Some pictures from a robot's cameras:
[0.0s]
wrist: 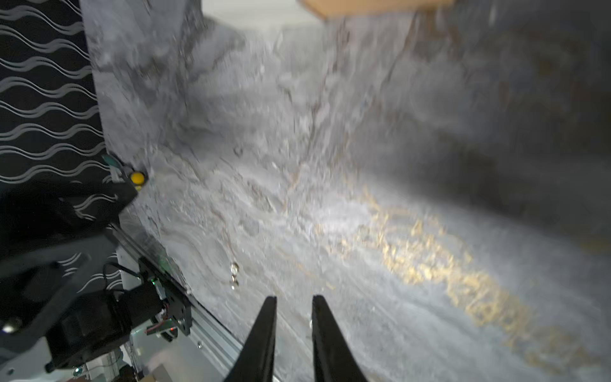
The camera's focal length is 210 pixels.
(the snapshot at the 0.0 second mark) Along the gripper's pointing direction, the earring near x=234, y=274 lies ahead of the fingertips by 0.135 metres.
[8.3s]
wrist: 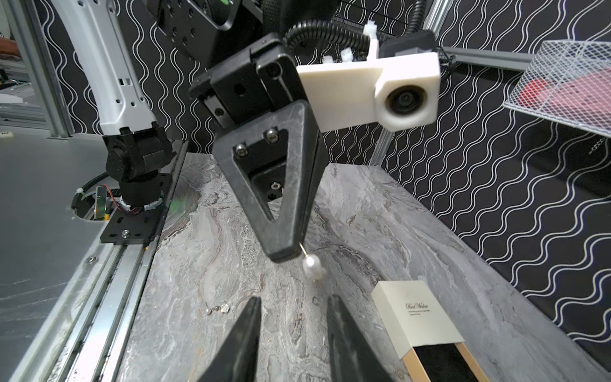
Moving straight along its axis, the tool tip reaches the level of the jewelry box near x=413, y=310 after 0.151 metres.
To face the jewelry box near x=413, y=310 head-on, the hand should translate 0.177 metres to the right and 0.214 metres down.
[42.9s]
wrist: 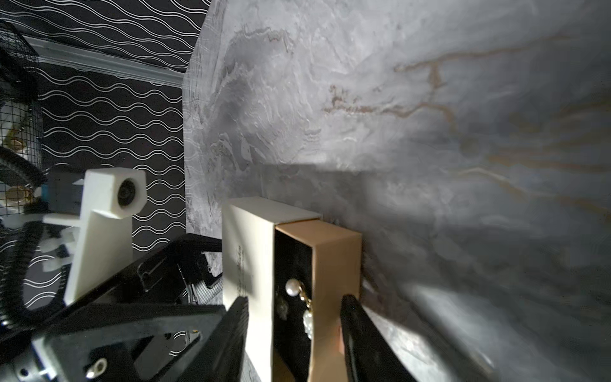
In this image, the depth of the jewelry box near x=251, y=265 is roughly 0.139 metres.
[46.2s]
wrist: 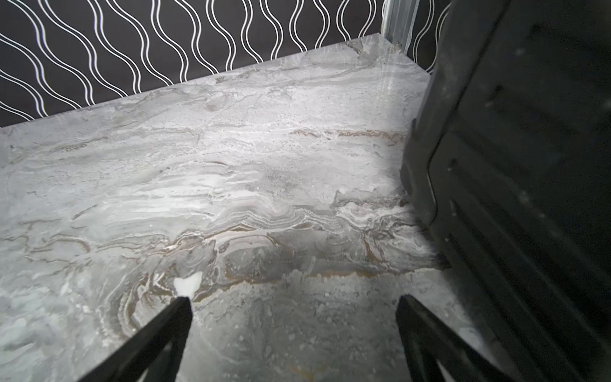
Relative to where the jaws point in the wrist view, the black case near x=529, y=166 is 0.063 metres up.
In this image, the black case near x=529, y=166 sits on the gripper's right.
